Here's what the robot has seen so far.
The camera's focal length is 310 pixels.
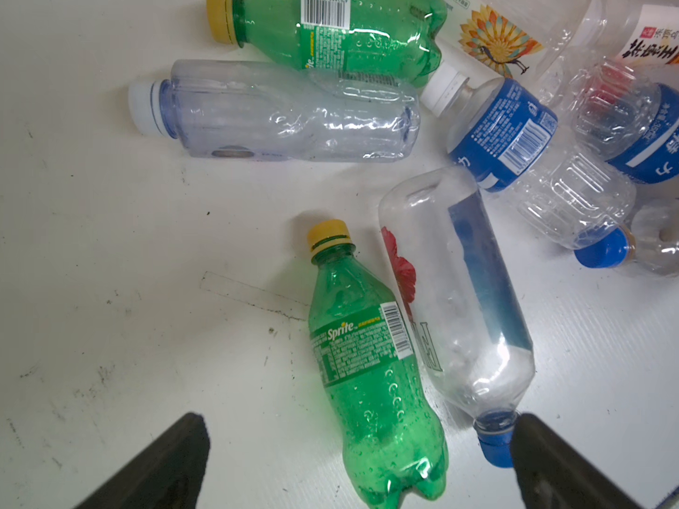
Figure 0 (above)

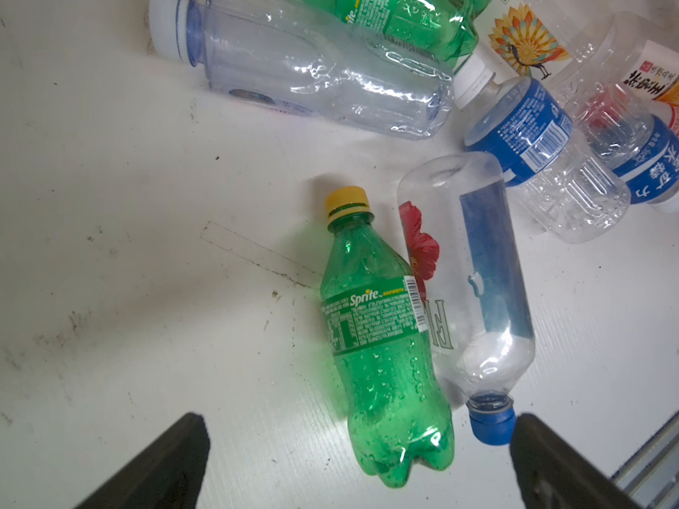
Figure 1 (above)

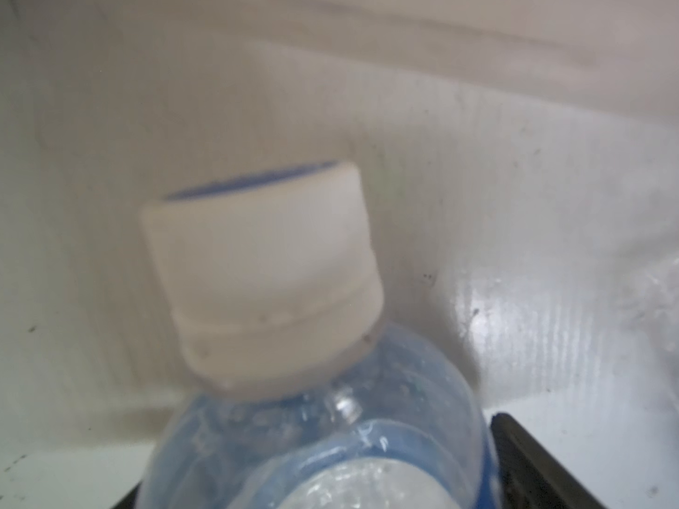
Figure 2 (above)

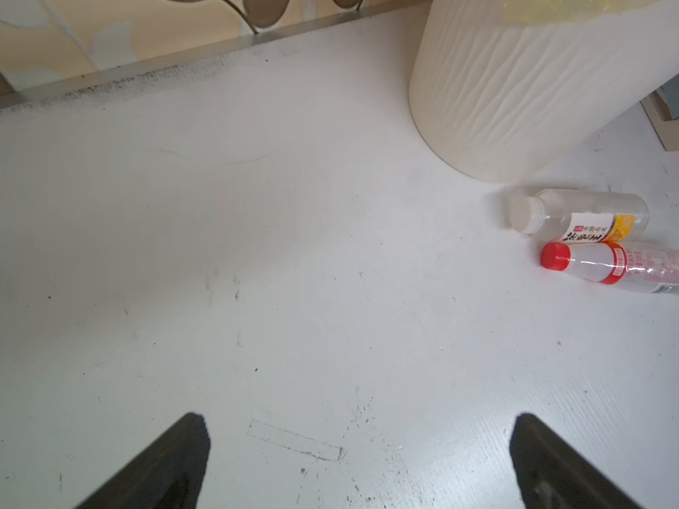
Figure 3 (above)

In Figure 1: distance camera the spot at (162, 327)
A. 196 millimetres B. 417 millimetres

A

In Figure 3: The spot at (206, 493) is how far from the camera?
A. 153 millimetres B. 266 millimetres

B

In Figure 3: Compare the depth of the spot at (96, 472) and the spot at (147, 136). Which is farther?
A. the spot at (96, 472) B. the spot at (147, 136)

B

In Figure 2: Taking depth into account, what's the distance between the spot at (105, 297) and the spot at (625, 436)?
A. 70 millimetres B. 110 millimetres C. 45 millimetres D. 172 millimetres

D

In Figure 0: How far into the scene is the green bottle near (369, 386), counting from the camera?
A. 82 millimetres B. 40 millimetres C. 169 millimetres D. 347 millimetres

C

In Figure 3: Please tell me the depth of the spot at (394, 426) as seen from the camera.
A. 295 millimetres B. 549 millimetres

A

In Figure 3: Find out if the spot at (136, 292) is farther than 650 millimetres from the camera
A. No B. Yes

A

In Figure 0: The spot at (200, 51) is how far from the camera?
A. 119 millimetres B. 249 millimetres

B

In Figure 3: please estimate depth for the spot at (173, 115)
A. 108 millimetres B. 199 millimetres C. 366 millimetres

C

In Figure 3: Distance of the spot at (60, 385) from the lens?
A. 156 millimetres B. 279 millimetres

B

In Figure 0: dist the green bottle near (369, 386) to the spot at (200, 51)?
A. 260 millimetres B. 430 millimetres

A

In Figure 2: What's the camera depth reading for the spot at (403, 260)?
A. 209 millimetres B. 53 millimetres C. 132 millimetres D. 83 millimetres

D

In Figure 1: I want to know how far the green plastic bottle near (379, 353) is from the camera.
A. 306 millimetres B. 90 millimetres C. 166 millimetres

C

